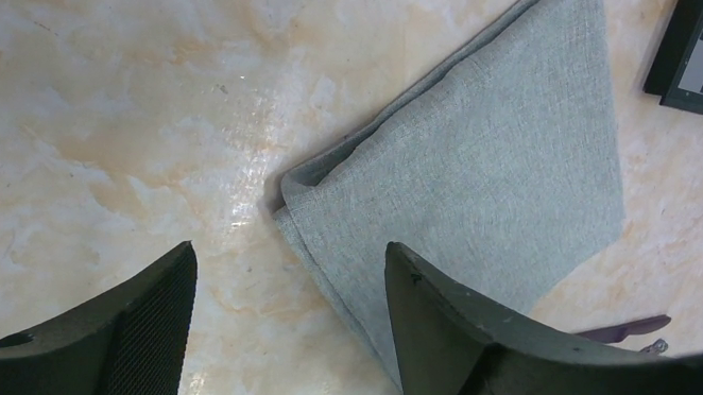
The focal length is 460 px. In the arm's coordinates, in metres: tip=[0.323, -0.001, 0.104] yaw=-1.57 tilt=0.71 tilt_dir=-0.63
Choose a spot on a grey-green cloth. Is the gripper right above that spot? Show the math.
Grey-green cloth: pixel (476, 176)
Spot straight below the gripper: (208, 183)
Offset right in the picture: about 0.186 m
Offset up in the picture: about -0.019 m
Picture right, in the arm's axes = (cos(yaw), sin(yaw)) = (cos(-1.57), sin(-1.57)) = (0.001, -1.000)
Picture up, in the arm's axes = (-sin(yaw), cos(yaw)) = (1.000, 0.001)
Move = offset right * picture right + offset up * picture up = 0.186 * (0.001, -1.000) + (-0.019) * (1.000, 0.001) = (-0.019, -0.186) m
New position = tip + move = (0.323, -0.001) + (-0.019, -0.186) = (0.304, -0.187) m
Distance to move = sqrt((-0.019)^2 + (-0.186)^2) = 0.187 m
Lined up (within 0.02 m)? 0.187 >= 0.02, so no
